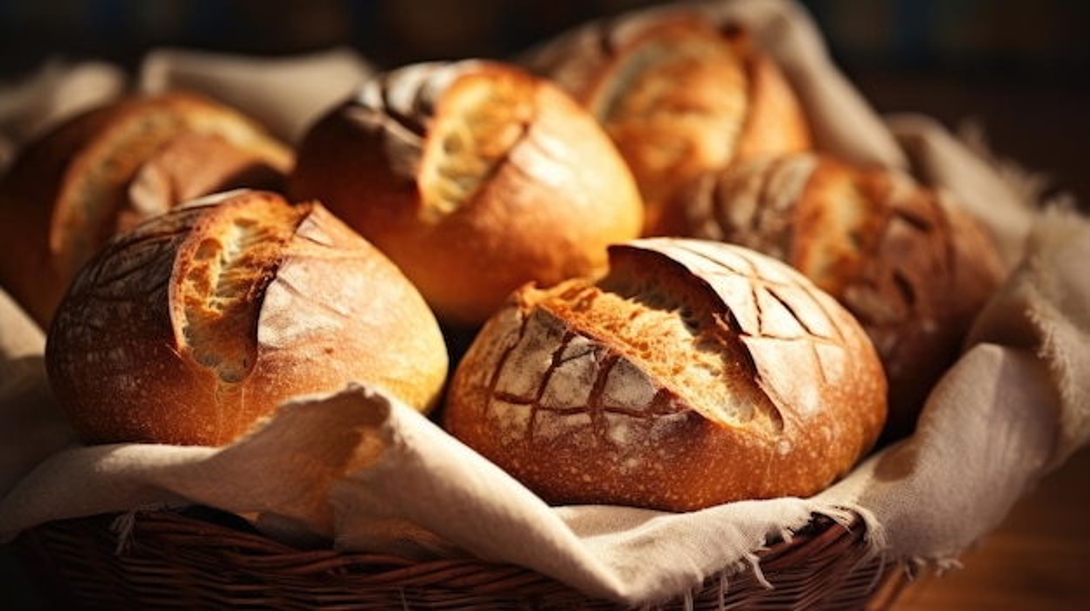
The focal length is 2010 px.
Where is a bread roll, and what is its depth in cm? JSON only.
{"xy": [671, 382], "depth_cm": 52.3}
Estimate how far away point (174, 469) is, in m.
0.498
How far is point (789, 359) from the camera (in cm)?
53.5
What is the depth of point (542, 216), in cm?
59.6
